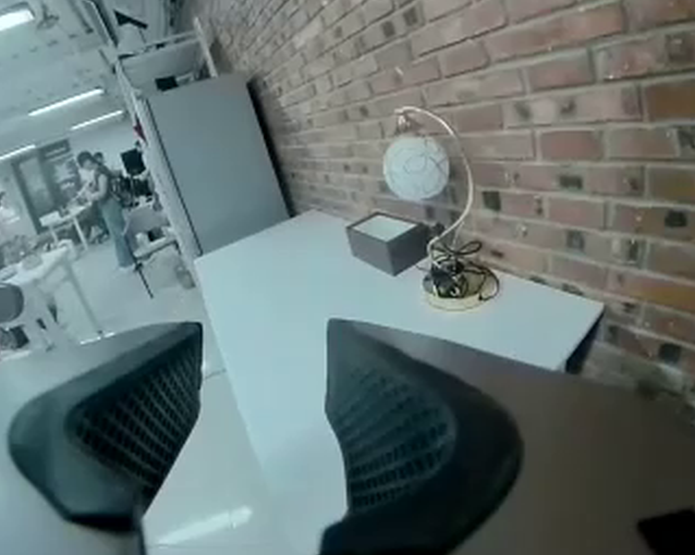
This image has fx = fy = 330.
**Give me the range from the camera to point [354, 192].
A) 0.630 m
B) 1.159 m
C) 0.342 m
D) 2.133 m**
B) 1.159 m

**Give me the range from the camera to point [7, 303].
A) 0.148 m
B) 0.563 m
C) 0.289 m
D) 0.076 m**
A) 0.148 m

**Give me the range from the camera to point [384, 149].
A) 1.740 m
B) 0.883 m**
B) 0.883 m

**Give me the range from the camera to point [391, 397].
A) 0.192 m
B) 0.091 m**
B) 0.091 m

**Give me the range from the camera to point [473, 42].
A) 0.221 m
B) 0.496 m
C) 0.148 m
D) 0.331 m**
B) 0.496 m

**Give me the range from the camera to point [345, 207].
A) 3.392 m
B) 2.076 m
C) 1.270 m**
C) 1.270 m

